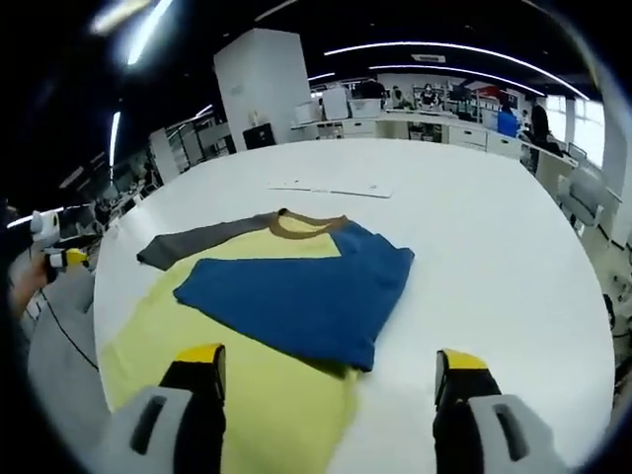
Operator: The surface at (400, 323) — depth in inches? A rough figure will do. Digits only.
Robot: 7
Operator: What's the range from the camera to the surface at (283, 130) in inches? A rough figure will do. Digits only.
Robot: 96
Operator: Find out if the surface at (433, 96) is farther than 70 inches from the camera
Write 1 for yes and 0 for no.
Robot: 1
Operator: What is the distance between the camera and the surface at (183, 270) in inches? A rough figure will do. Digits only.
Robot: 11
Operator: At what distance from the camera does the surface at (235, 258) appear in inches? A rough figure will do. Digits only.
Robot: 11
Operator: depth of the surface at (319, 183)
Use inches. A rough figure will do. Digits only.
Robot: 19
